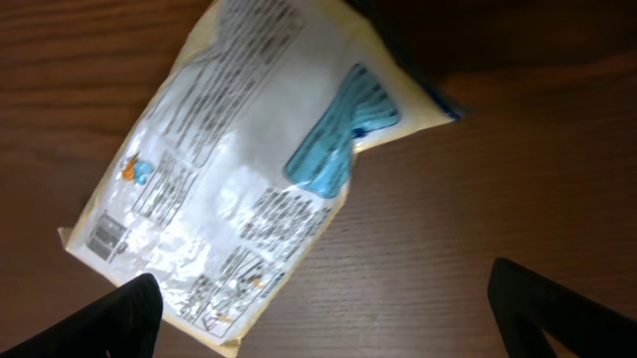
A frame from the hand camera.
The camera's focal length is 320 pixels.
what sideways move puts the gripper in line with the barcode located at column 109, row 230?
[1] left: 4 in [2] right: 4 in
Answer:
1
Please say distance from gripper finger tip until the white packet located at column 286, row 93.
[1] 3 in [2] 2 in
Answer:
1
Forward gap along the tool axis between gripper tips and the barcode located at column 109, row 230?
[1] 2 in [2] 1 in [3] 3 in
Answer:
3
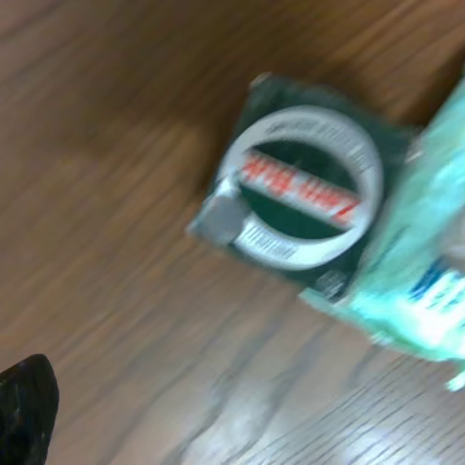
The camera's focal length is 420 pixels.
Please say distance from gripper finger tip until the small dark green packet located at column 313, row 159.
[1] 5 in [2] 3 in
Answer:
2
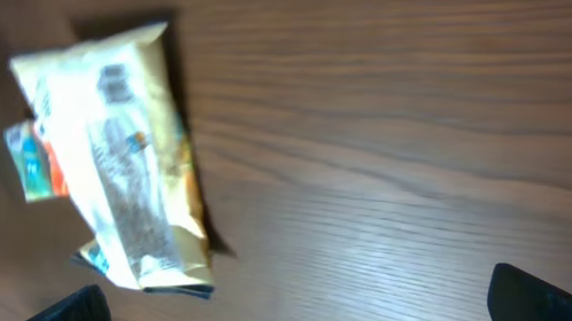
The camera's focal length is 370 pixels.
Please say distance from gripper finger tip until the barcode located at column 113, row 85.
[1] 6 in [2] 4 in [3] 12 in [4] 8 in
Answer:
4
